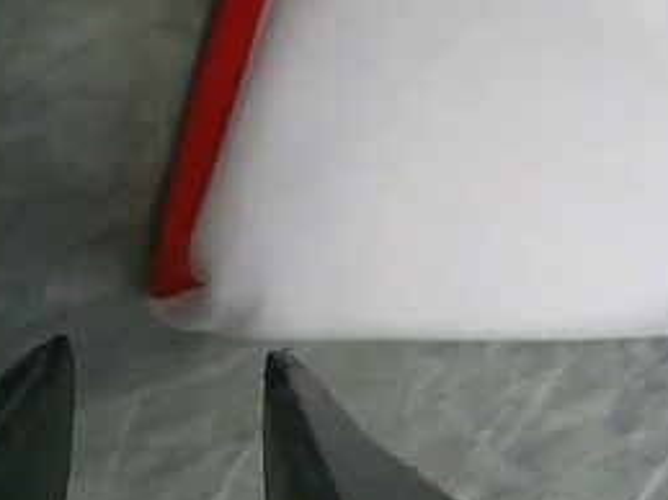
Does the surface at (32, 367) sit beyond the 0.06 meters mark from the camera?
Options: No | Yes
Yes
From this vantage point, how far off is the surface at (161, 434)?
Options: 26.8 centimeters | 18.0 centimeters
18.0 centimeters
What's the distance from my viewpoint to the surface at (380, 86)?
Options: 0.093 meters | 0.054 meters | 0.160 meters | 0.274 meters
0.160 meters
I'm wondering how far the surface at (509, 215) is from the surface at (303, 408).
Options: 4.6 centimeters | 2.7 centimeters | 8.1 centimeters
8.1 centimeters
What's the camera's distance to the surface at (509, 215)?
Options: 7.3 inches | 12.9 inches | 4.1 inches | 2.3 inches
7.3 inches
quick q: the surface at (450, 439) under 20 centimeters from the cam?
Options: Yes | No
No
